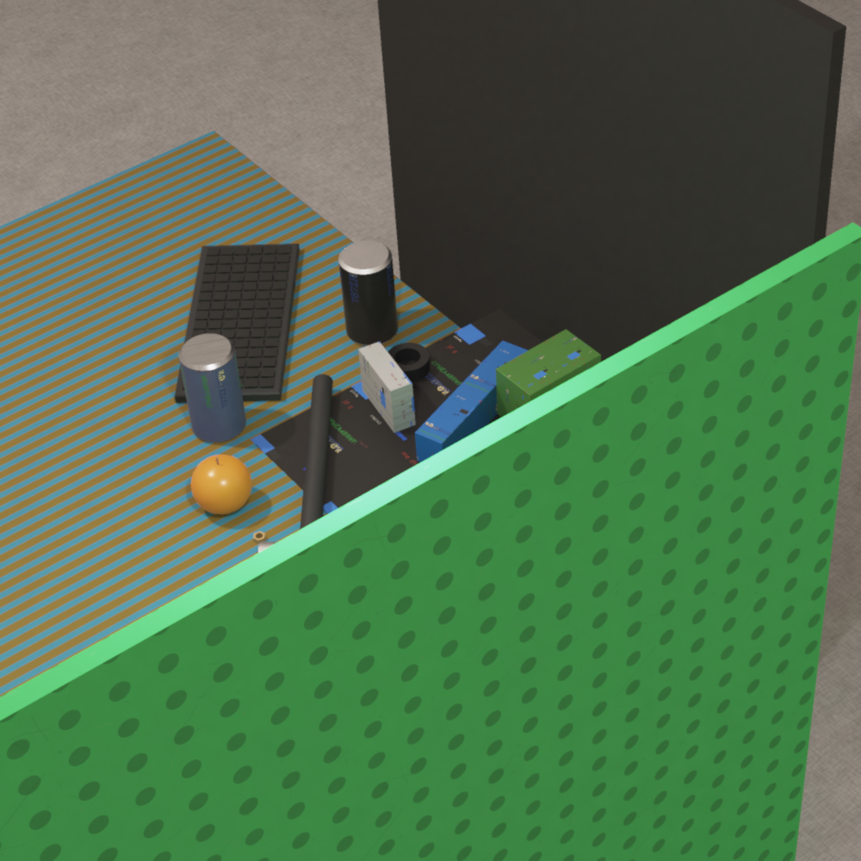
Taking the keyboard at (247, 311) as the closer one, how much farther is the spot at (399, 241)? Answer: 0.71 m.
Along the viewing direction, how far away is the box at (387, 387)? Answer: 2.35 m.
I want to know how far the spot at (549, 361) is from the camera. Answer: 2.36 m.
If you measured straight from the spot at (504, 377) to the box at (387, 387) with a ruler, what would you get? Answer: 0.14 m.
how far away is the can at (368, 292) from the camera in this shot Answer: 2.45 m.
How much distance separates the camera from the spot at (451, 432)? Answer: 2.32 m.
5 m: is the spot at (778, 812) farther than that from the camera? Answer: No.
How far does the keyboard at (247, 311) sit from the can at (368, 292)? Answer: 0.19 m.
